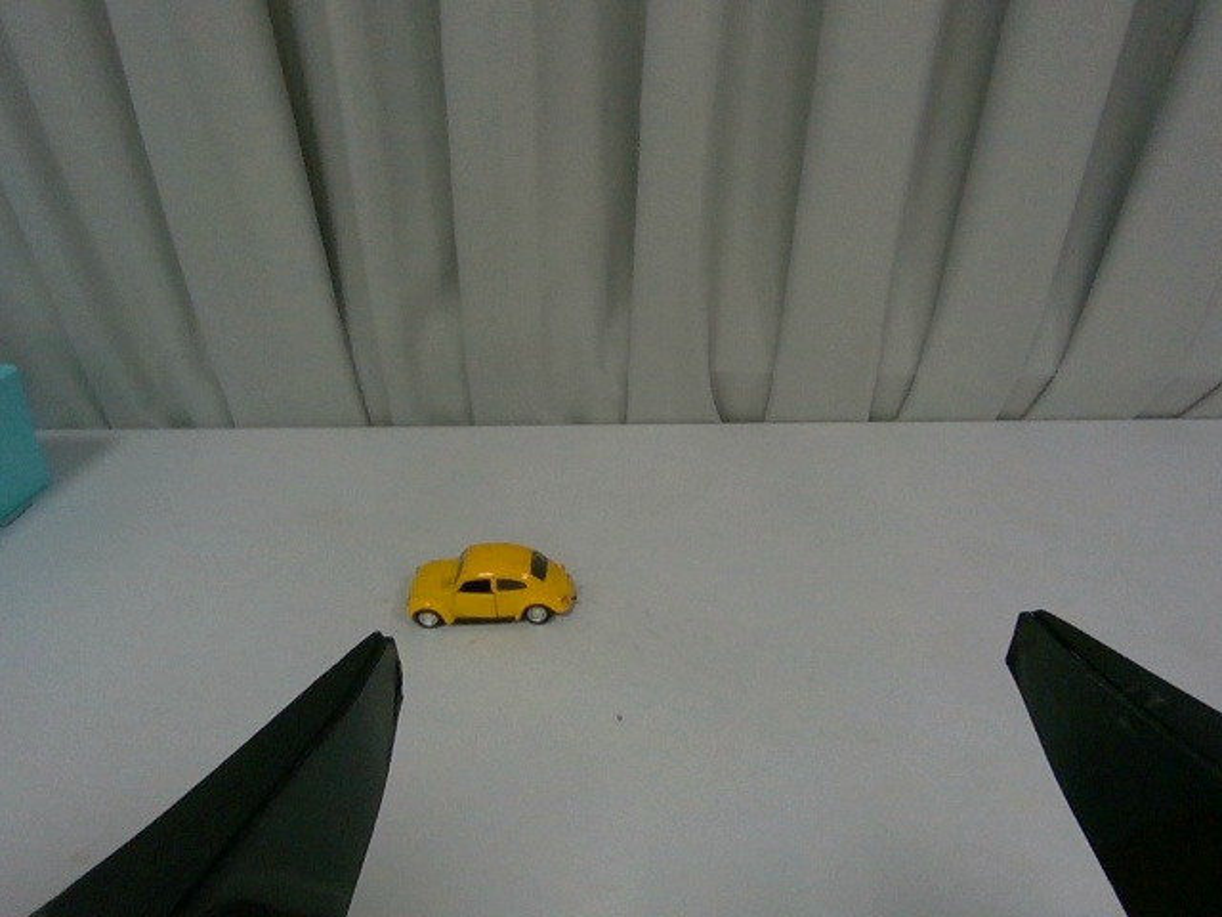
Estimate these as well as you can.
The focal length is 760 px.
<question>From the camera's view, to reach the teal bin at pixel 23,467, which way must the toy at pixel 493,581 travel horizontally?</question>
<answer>left</answer>
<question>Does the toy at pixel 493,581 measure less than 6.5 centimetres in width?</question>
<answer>Yes.</answer>
